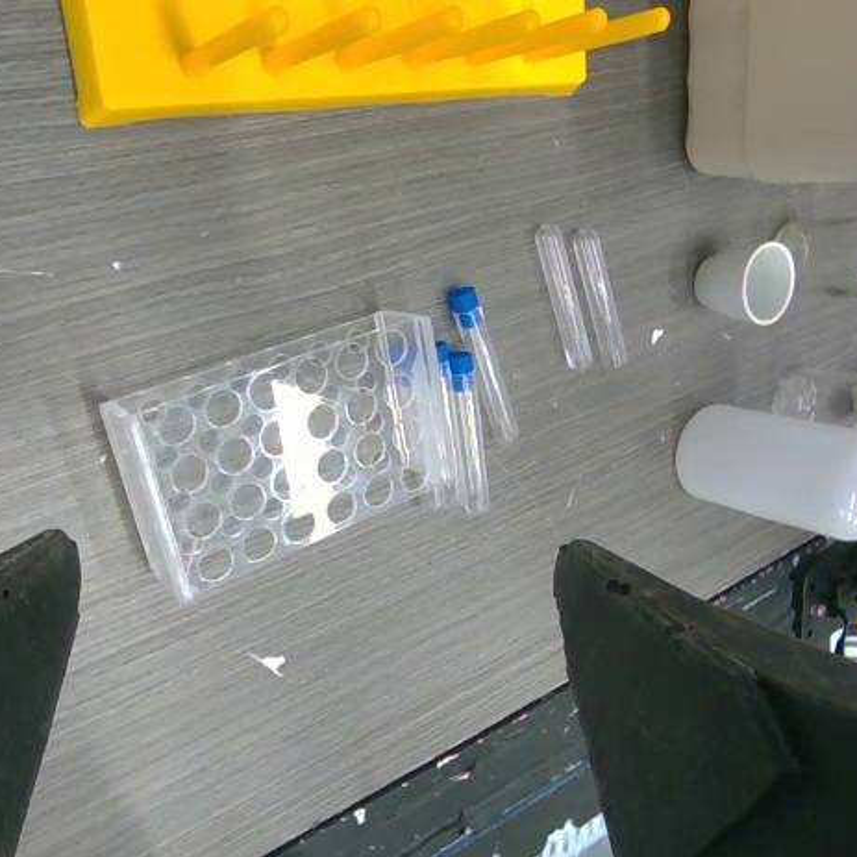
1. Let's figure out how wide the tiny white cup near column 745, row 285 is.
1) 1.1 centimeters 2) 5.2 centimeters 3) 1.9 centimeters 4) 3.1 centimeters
2
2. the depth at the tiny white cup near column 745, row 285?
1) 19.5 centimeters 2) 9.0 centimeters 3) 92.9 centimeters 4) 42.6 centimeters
4
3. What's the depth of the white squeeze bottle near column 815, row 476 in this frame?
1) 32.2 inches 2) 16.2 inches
2
